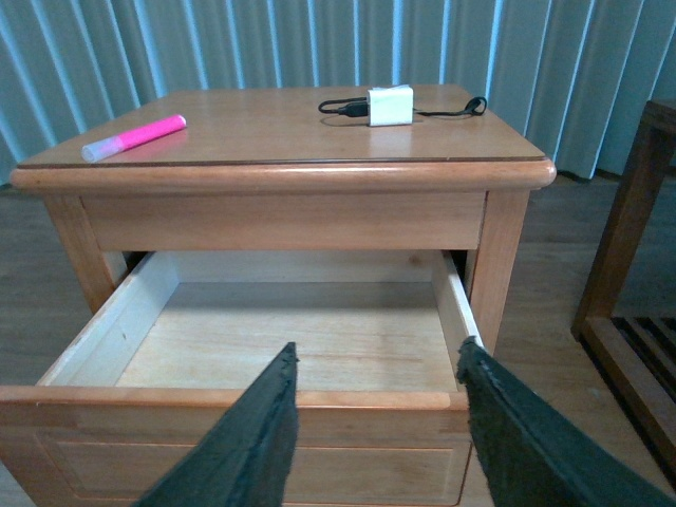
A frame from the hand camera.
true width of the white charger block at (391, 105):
5 cm.
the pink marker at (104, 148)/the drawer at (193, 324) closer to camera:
The pink marker.
